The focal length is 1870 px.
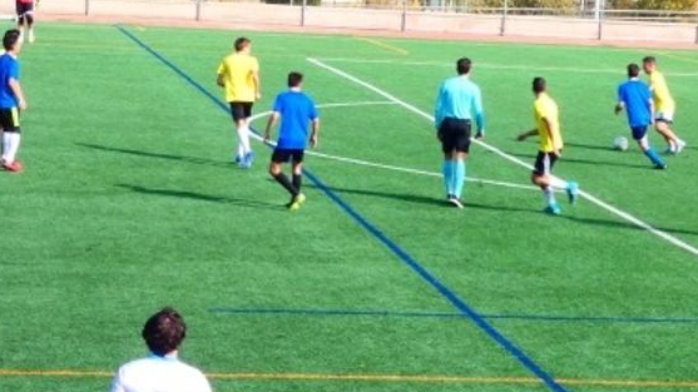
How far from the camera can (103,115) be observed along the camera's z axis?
3114cm

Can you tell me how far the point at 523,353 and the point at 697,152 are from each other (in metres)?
15.3

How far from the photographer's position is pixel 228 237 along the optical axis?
68.5 ft

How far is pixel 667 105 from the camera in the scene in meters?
29.6

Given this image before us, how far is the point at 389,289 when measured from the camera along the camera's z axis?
18.5 m

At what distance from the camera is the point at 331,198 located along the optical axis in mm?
23917

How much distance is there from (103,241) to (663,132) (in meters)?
12.1

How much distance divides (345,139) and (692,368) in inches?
569

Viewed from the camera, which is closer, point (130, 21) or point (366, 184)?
point (366, 184)

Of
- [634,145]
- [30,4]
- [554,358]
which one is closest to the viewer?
[554,358]

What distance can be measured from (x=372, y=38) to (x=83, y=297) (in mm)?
36354

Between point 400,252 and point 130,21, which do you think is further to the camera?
point 130,21

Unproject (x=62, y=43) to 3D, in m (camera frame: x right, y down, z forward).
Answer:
(-6.79, -3.63, 44.80)

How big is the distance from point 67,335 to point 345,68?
26.6 metres

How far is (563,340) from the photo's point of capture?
54.6ft

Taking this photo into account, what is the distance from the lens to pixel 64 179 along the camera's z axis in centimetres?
2431

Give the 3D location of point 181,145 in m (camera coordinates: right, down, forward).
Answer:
(-2.49, -0.75, 28.04)

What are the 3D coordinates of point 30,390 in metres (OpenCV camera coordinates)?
(-2.37, 1.45, 14.16)

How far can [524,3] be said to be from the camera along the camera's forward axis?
248ft

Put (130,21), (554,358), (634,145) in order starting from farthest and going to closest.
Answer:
(130,21), (634,145), (554,358)

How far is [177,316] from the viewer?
947cm

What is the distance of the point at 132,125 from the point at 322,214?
26.5ft

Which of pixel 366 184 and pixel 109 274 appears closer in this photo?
pixel 109 274
